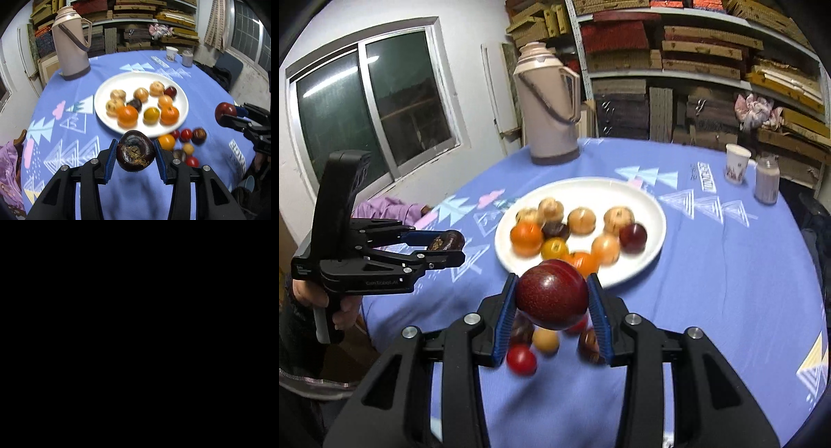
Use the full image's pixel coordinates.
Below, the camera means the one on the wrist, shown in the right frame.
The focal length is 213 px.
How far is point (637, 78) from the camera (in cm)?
106.4
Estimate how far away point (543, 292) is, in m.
0.099
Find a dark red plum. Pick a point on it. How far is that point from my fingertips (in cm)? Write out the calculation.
Where the fingertips would meet: pixel (553, 285), depth: about 12.9 cm
Dark red plum: pixel (551, 298), depth: about 9.7 cm
Ahead = object depth - fingertip depth = 9.7 - 12.9 = -3.2 cm
Right of the fingertips: about -0.1 cm
Down from the fingertips: about -0.2 cm
Total distance = sqrt(ahead^2 + right^2 + down^2) = sqrt((-3.2)^2 + (-0.1)^2 + (-0.2)^2) = 3.2 cm
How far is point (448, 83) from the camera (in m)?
1.130
